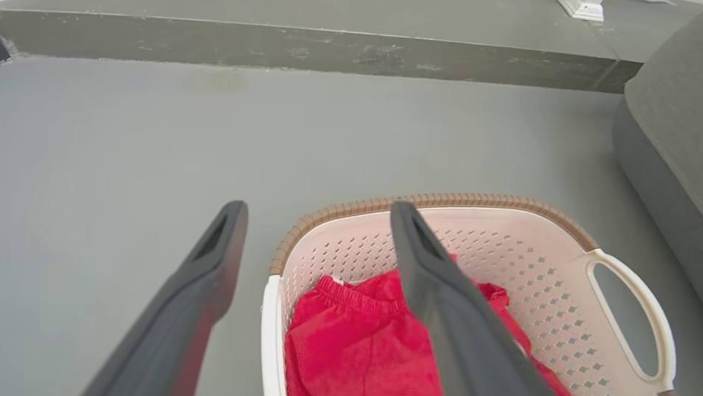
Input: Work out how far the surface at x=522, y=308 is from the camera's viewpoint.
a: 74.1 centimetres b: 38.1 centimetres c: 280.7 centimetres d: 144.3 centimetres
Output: b
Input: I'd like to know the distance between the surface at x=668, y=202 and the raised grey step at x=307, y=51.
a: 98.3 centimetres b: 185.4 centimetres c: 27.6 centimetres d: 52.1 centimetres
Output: d
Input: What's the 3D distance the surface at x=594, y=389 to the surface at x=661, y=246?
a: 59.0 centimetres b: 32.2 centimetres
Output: b
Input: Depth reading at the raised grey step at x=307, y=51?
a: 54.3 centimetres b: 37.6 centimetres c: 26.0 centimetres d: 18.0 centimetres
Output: a
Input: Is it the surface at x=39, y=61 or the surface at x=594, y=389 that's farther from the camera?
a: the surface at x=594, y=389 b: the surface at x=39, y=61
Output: b
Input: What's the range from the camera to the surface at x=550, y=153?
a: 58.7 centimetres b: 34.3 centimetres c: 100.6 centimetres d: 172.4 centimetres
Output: a
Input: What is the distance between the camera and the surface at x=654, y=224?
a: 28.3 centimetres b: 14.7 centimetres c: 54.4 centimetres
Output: c
